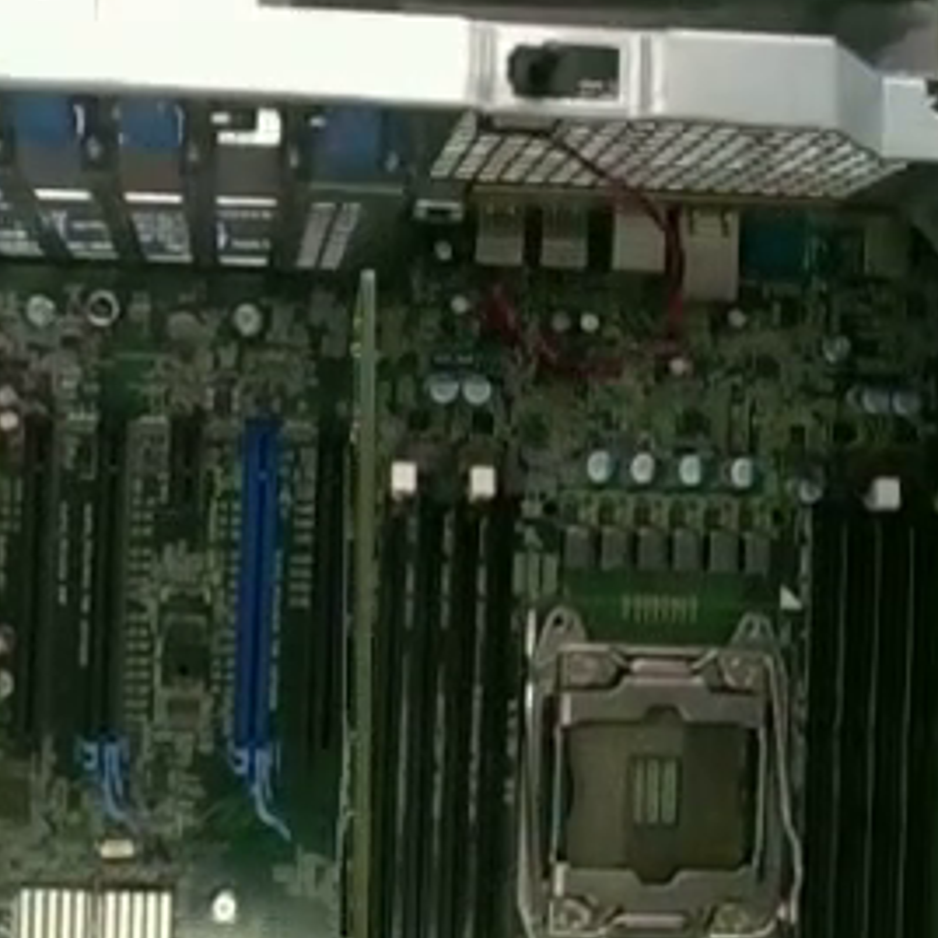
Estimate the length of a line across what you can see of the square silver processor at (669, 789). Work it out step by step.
Actual size ≈ 7.5 cm
Edges: (523, 789), (782, 789)
Apparent size = 782 - 523 = 259 px
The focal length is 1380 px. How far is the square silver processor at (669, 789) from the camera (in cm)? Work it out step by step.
Depth = focal length · actual size / apparent size = 1380 · 7.5 / 259 = 40.0 cm
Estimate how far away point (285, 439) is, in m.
0.39
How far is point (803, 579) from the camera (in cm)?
39.6
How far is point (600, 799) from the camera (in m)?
0.39
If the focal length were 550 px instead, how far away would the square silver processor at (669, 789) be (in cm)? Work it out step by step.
Depth = focal length · actual size / apparent size = 550 · 7.5 / 259 = 15.9 cm
